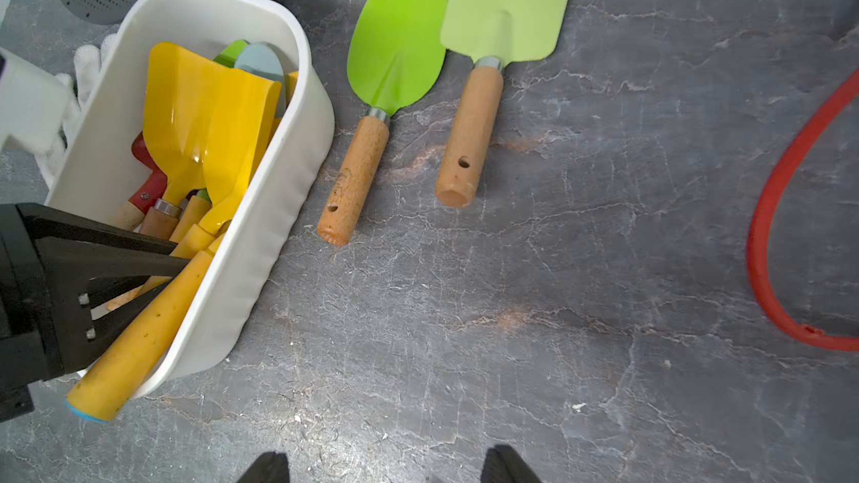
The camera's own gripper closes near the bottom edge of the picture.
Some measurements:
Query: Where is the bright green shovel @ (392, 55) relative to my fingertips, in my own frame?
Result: right: 0.3 centimeters, up: 11.4 centimeters, forward: 22.0 centimeters
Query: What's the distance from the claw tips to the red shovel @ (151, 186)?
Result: 28.1 centimeters
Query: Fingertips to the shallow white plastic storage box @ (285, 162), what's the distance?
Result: 17.7 centimeters
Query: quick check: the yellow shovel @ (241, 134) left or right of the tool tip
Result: left
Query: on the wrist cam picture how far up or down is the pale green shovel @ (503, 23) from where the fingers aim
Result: up: 12.8 centimeters
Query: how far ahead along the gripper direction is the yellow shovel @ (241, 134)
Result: 18.9 centimeters
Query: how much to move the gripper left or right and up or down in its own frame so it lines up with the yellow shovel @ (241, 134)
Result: left: 10.0 centimeters, up: 6.8 centimeters
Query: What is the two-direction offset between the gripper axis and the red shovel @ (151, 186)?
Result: left: 18.6 centimeters, up: 3.0 centimeters
